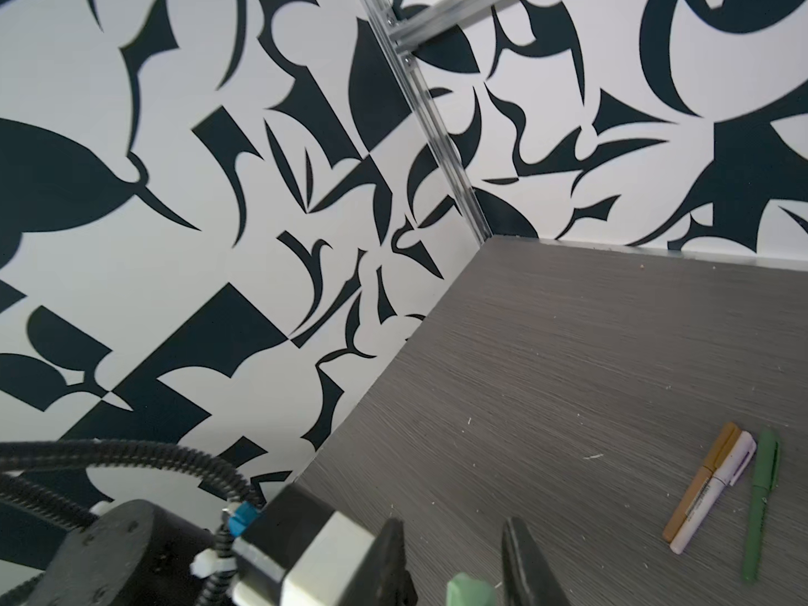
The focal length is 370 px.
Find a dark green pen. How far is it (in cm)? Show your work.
Position in the image: (767, 459)
Edges: (751, 582), (770, 430)
Apparent size = sqrt((770 - 751)^2 + (582 - 430)^2) = 153 px
Real size: about 13.5 cm
Depth = focal length * real size / apparent size = 370 * 13.5 / 153 = 32.6 cm
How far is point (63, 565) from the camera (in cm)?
18.3
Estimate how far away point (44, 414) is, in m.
0.48
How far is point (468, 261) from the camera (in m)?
0.93
